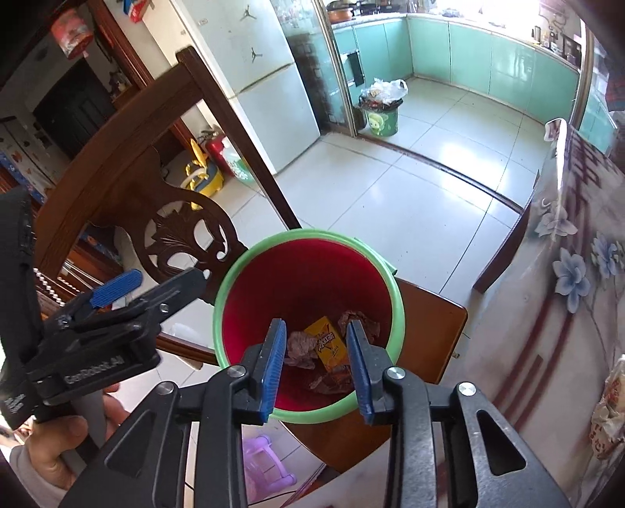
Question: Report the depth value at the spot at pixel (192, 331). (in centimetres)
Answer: 50.9 cm.

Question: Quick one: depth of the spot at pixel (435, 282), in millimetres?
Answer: The spot at pixel (435, 282) sits about 869 mm away.

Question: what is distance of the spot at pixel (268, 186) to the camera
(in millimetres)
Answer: Maybe 406 mm.

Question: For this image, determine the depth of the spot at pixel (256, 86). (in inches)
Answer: I'd estimate 38.9 in.

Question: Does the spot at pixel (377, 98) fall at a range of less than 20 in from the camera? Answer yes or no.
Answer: No.

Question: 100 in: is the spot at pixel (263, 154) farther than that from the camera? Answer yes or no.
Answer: No.

